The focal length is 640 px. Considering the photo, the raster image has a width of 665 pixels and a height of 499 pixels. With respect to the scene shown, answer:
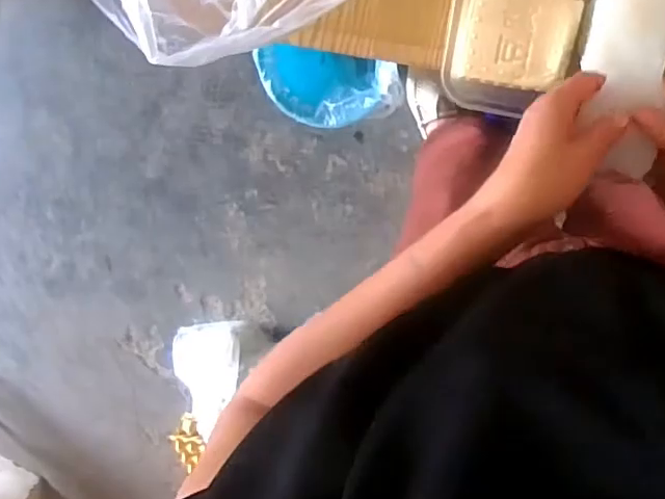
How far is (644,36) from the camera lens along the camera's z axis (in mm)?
436

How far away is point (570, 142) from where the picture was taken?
38.6 centimetres

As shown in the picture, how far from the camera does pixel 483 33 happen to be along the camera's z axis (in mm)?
508

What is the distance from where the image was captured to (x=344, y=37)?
60.6 centimetres

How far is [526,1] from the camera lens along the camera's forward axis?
48.7 cm

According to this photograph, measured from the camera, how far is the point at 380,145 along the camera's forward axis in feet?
4.64

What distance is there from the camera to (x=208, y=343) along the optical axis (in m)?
1.65
